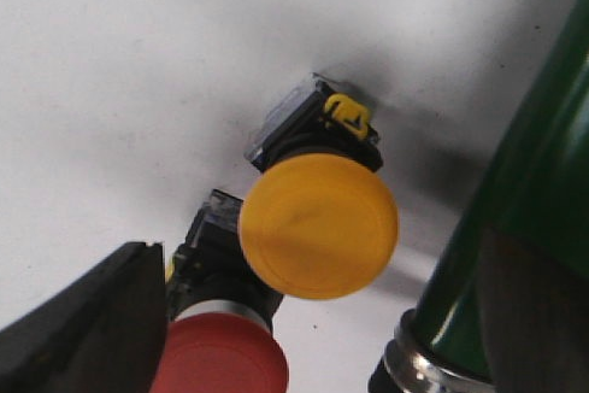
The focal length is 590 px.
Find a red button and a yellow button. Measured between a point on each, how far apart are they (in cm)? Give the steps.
Red button: pixel (218, 386), depth ≈ 15.3 cm
Yellow button: pixel (317, 217), depth ≈ 13.9 cm
Difference across the image ≈ 5.2 cm
Depth difference = 15.3 - 13.9 = 1.4 cm
Distance = √(difference across the image² + depth difference²) = √(5.2² + 1.4²) = 5.4 cm
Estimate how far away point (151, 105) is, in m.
0.206
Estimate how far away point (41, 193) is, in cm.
21.6
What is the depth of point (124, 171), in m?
0.214
